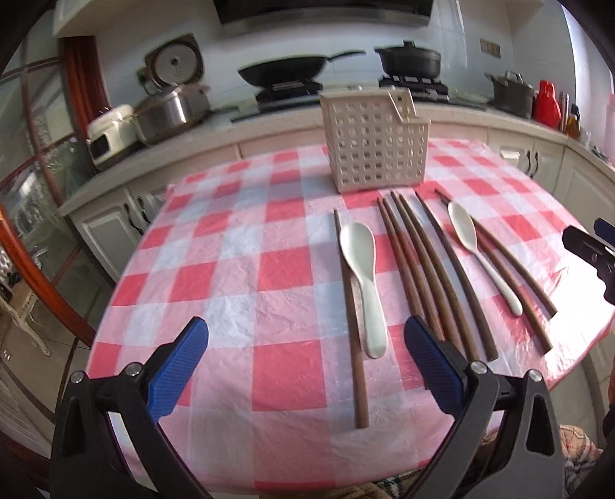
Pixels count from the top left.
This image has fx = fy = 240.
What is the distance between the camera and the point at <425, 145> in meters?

Roughly 0.289 m

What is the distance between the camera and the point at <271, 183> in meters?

Roughly 0.413 m

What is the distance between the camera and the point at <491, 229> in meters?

Roughly 0.243 m

